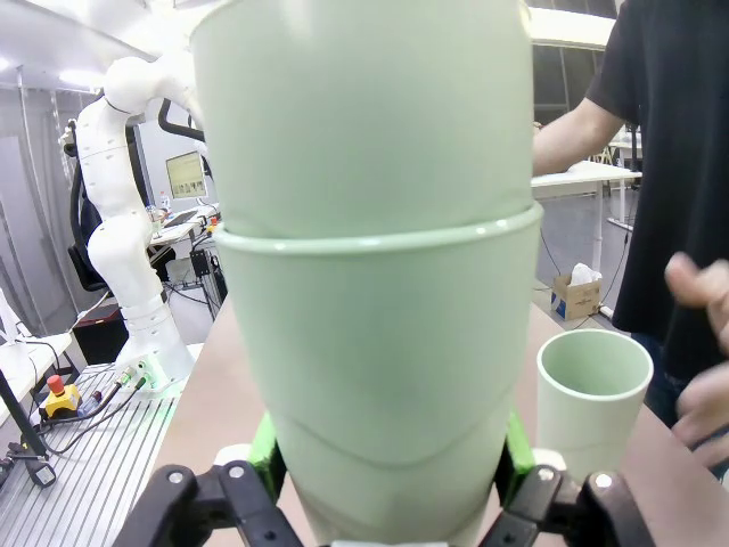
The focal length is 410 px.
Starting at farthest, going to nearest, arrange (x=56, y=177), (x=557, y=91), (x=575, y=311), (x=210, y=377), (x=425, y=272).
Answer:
(x=557, y=91) > (x=56, y=177) > (x=575, y=311) > (x=210, y=377) > (x=425, y=272)

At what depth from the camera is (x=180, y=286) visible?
2.510m

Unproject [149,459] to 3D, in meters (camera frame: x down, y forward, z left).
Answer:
(0.319, 0.643, 0.402)

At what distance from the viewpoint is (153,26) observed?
3.159 m

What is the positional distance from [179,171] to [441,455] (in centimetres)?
354.2

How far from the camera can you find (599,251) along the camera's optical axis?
2087mm

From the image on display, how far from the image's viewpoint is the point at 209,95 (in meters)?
0.063

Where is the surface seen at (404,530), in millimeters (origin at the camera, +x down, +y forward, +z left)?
(63, 93, -10)

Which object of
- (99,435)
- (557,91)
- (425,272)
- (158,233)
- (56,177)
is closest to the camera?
(425,272)

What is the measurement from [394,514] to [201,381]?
60.1 centimetres

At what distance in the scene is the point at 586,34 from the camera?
15.981 ft

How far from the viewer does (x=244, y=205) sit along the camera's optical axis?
6.8cm

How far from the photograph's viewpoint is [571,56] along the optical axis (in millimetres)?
5141

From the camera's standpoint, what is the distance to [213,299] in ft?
8.404

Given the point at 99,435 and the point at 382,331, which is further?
the point at 99,435

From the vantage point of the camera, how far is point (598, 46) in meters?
4.904

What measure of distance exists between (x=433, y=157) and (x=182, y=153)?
3657 mm

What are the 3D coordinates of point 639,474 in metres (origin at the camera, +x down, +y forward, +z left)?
(0.185, 0.311, -0.273)

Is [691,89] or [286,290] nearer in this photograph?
[286,290]

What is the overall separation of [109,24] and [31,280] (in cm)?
265.8

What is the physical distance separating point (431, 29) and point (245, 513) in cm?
9.9

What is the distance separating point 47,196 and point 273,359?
513.1 centimetres
